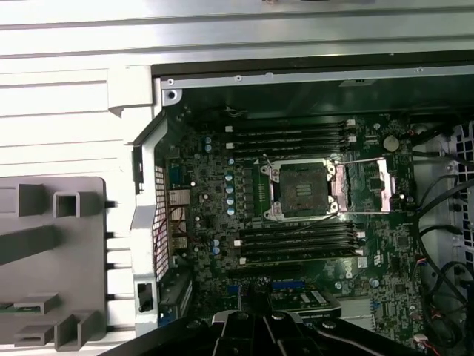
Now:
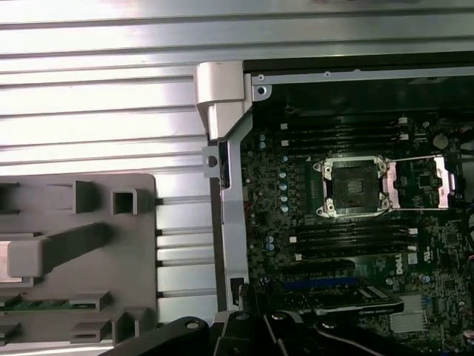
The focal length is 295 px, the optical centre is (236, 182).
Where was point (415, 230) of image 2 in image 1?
[363, 233]
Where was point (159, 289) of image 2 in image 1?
[109, 292]
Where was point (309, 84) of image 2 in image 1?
[222, 88]
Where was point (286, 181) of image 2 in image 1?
[233, 184]
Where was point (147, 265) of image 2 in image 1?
[96, 267]
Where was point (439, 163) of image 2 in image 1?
[382, 166]
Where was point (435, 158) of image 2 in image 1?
[378, 161]
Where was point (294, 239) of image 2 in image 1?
[238, 242]
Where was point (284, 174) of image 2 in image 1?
[230, 177]
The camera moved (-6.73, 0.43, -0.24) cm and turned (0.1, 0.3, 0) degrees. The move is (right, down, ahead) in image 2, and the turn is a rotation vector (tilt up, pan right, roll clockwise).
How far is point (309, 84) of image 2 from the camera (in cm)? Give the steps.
Match in image 1: (222, 88)
Lens distortion: small
With the camera's turn undone = (222, 88) rotated by (-0.1, -0.3, 0) degrees = (220, 89)
Shift in x = 220 − 309 = -89 px
Pixels from centre = 220 − 236 = -16 px
Depth = (focal length × move right − pixels from centre × move ahead) ÷ shift = (295 × (-6.73) − (-16) × (-0.24)) ÷ (-89) = (-1985.35 − 3.84) ÷ (-89) = -1989.19 ÷ (-89) = 22.4 cm
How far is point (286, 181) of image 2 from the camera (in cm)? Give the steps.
Match in image 1: (233, 184)
Lens distortion: small
With the camera's turn undone = (233, 184) rotated by (-0.1, -0.3, 0) degrees = (231, 185)
Shift in x = 231 − 286 = -55 px
Pixels from centre = 231 − 236 = -5 px
Depth = (focal length × move right − pixels from centre × move ahead) ÷ shift = (295 × (-6.73) − (-5) × (-0.24)) ÷ (-55) = (-1985.35 − 1.2) ÷ (-55) = -1986.55 ÷ (-55) = 36.1 cm
